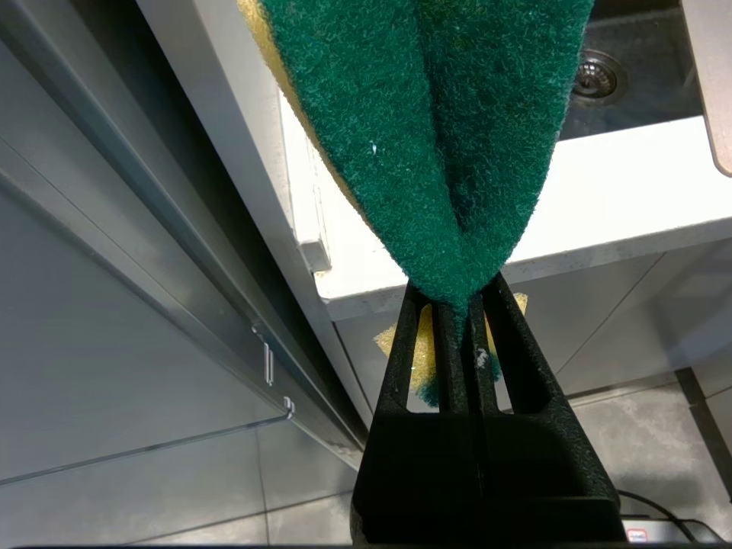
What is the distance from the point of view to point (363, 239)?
364 millimetres

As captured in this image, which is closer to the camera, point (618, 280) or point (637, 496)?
point (618, 280)

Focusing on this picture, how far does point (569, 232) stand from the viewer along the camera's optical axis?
36.2 centimetres

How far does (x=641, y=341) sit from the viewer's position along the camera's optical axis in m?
0.715

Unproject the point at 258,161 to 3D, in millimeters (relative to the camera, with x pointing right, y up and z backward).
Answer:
(-51, 55, -247)

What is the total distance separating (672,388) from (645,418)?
108mm

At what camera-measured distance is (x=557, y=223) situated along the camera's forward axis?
36.6cm

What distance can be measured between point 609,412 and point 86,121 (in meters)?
1.197

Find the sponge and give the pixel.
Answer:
(428, 121)

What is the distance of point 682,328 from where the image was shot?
698 mm

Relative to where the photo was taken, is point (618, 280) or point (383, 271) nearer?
point (383, 271)

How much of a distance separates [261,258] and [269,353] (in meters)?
0.079

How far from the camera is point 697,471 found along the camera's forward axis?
101.8 cm

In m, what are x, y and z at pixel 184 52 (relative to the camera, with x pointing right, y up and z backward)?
(-0.067, 0.083, -0.192)

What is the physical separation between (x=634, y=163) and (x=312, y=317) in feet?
0.934

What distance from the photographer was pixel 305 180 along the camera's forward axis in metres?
0.328

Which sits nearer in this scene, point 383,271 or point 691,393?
point 383,271

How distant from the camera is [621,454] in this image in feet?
3.458
